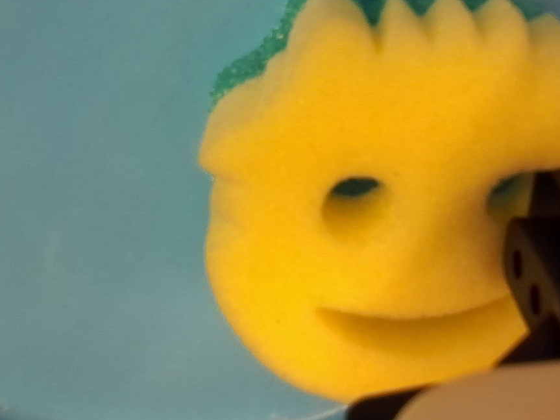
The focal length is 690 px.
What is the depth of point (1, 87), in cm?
15.9
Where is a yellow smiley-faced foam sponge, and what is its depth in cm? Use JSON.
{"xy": [381, 124], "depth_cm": 13.7}
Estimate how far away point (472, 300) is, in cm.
16.3
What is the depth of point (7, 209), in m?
0.178
